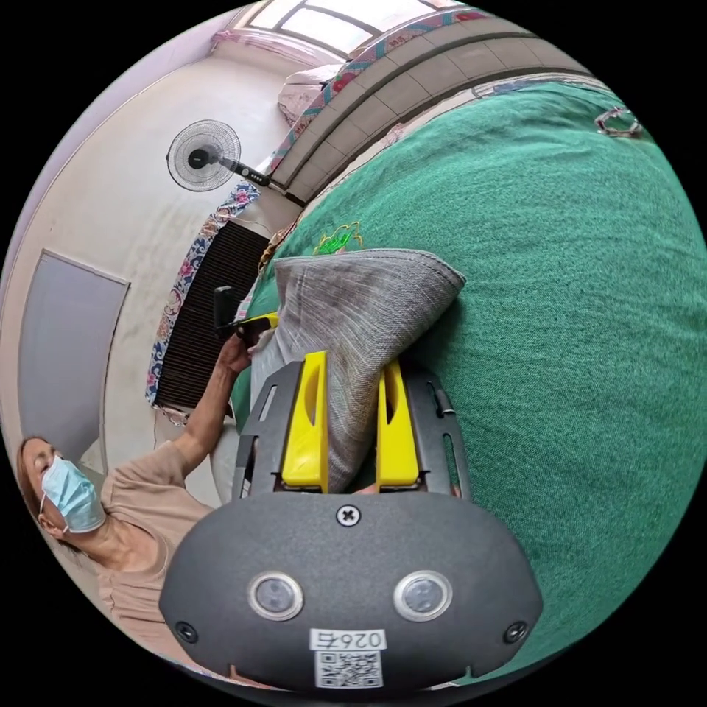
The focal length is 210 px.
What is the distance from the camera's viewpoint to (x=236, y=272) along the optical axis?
1325mm

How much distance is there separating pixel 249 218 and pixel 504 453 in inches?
77.99

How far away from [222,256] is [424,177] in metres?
1.563

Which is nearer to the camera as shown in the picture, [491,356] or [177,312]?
[491,356]

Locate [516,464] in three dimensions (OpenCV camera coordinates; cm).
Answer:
(9.7, 6.4, 9.3)

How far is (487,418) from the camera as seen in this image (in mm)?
115

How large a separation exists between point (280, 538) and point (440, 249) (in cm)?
23.1

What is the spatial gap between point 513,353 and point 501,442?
58 millimetres

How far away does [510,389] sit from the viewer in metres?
0.109

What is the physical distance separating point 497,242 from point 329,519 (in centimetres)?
20.8

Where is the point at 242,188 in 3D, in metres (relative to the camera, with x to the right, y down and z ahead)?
(-0.947, -1.404, 1.222)

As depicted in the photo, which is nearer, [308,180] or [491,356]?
[491,356]

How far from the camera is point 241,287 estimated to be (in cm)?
136.9

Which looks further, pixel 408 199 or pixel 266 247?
pixel 266 247

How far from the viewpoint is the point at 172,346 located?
1.117 metres

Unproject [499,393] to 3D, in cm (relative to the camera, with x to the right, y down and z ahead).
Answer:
(9.3, 2.3, 11.4)

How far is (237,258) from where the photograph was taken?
1.313 metres

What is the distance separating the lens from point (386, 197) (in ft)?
0.979

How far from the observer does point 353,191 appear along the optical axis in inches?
16.44

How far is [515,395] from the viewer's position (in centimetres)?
10.6

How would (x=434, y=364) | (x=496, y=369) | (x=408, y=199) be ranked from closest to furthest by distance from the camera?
(x=496, y=369) < (x=434, y=364) < (x=408, y=199)

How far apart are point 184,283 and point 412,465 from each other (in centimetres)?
170.2

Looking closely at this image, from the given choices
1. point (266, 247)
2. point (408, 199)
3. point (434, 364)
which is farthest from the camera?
point (266, 247)
